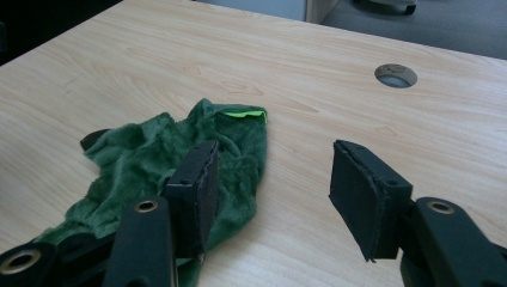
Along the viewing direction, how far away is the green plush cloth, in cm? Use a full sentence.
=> The green plush cloth sits 23.6 centimetres from the camera.
